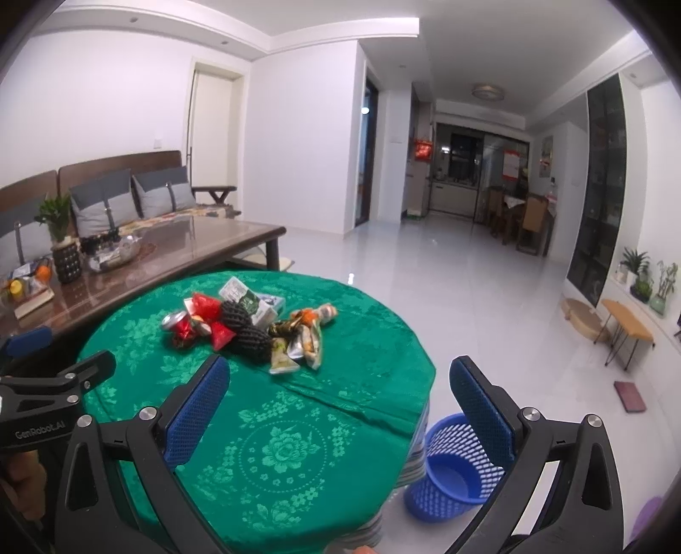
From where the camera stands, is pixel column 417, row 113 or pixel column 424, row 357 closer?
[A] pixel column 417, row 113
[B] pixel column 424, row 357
B
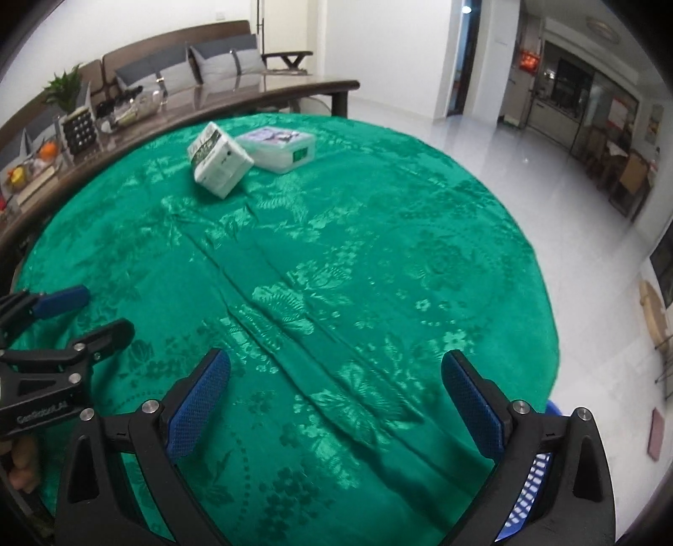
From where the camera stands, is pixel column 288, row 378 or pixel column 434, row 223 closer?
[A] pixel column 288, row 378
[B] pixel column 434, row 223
A
